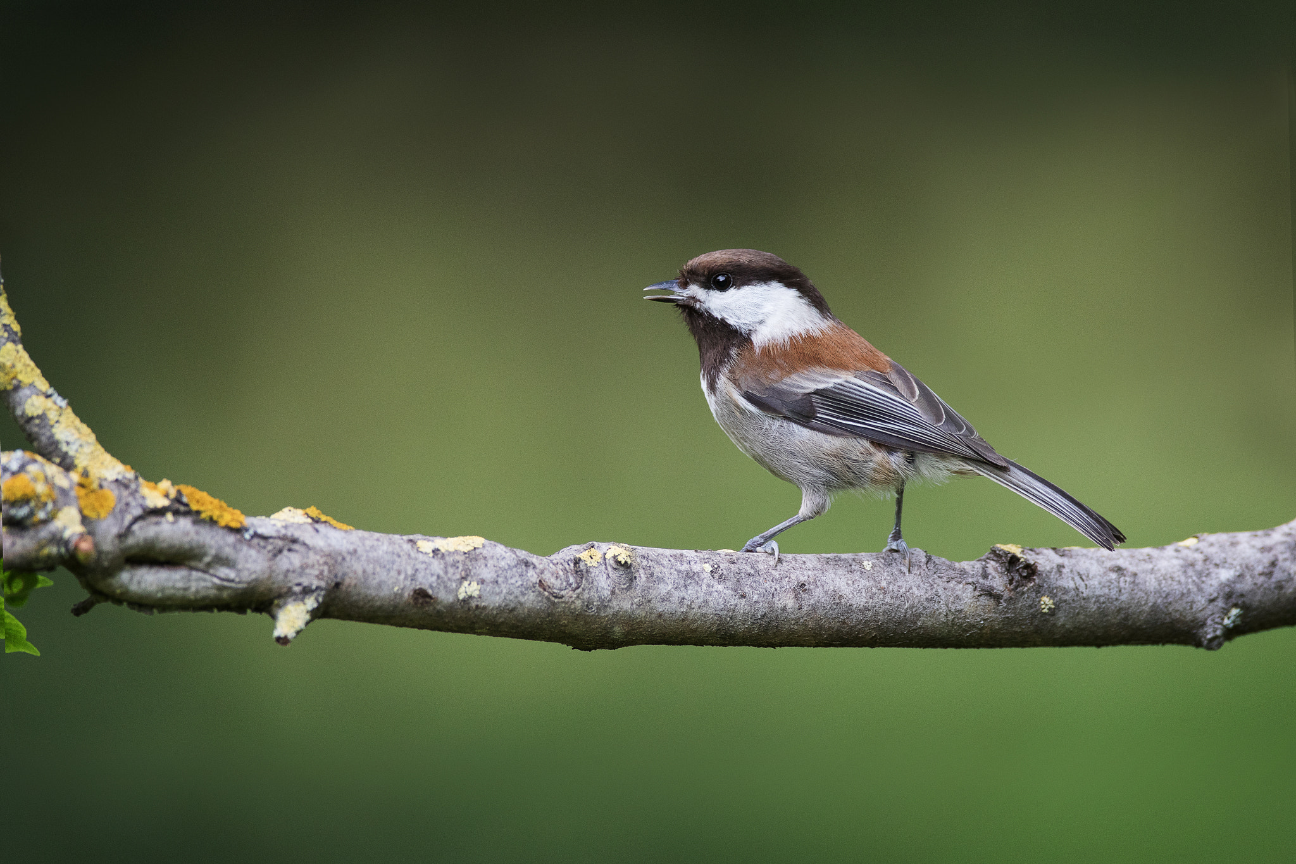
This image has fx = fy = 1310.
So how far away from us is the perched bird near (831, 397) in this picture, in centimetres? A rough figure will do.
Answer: 28
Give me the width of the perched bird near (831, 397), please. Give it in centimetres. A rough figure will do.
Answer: 5
